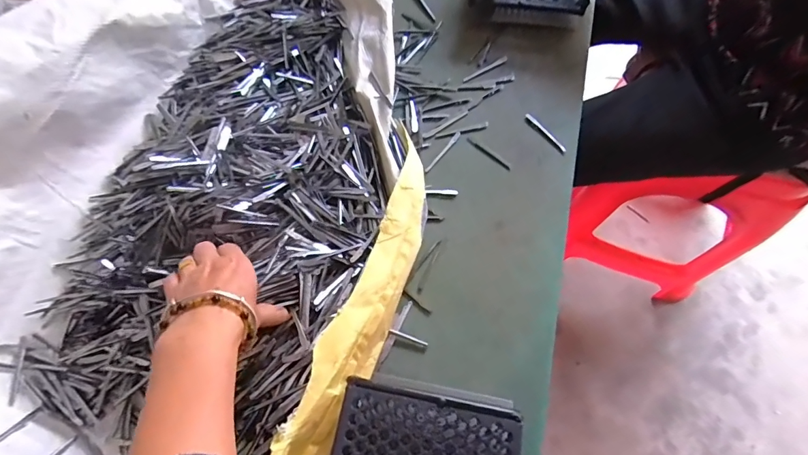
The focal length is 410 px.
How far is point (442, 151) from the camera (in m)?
0.497
